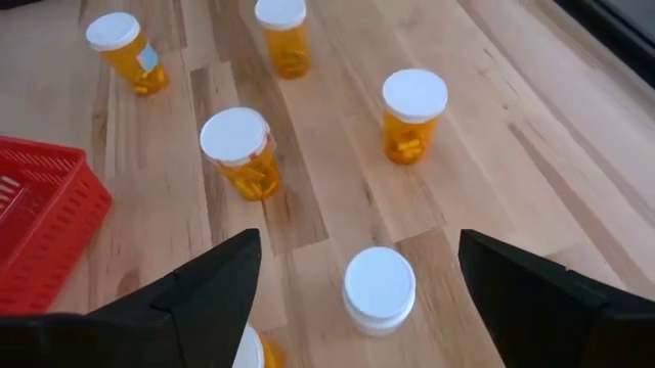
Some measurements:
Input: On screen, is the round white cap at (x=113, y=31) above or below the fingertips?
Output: above
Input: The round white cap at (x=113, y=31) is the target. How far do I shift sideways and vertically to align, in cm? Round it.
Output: left by 21 centimetres, up by 8 centimetres
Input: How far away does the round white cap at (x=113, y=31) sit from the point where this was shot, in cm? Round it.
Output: around 29 centimetres
